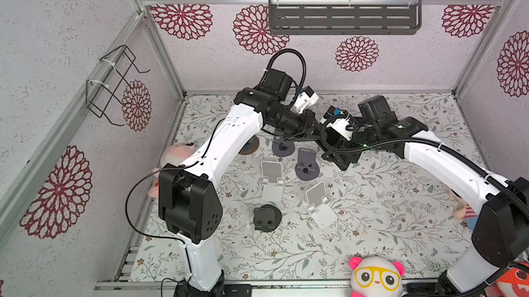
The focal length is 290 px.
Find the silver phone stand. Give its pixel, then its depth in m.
(272, 172), 0.914 m
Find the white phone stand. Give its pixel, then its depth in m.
(320, 207), 0.899 m
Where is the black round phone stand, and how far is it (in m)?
(268, 219), 0.846 m
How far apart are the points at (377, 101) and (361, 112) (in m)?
0.051
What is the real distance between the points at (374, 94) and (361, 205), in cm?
50.4
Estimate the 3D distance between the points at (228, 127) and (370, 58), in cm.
77.8
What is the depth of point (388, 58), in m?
1.164
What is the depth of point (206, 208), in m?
0.481
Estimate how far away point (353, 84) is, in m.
1.268
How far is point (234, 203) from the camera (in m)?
0.928
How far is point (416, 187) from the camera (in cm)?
96.6
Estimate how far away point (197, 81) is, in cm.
124.1
